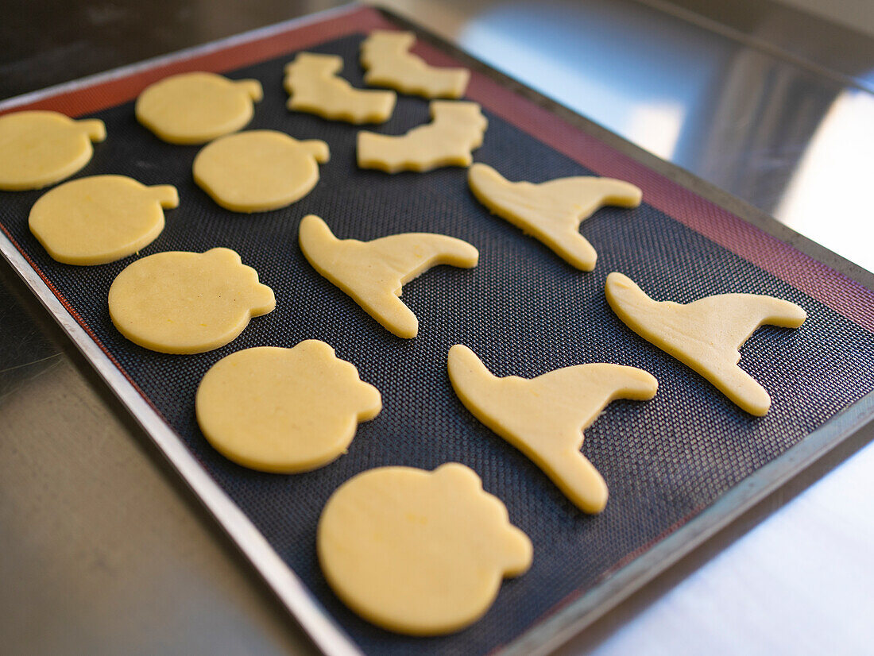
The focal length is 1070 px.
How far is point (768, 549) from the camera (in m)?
0.404
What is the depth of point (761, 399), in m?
0.443
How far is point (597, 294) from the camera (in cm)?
50.1
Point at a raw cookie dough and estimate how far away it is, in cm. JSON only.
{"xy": [418, 547], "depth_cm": 37.7}
